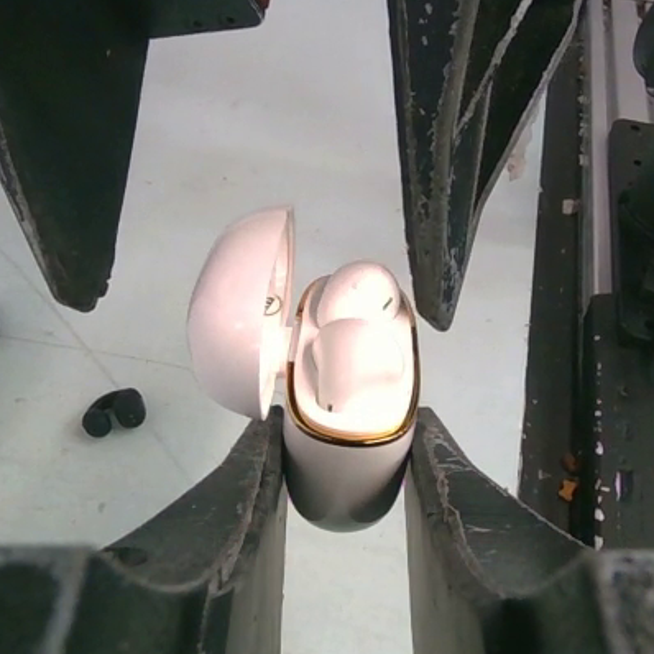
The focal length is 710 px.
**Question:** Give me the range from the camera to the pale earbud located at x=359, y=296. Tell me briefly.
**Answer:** It's about 4.9 inches away.

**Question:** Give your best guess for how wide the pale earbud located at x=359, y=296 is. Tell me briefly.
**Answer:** 0.6 inches wide.

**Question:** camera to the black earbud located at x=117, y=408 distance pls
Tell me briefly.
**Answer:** It's roughly 12.0 inches from the lens.

